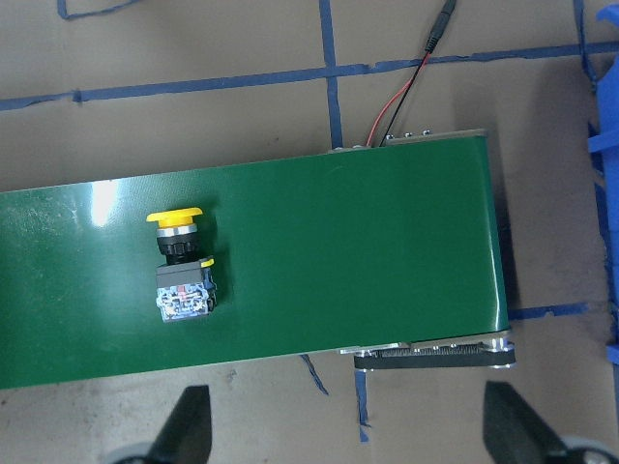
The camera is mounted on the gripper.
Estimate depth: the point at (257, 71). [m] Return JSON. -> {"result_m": 0.417}
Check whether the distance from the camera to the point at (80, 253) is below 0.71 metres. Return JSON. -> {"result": true}
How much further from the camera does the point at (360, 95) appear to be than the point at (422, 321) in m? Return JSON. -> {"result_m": 0.072}
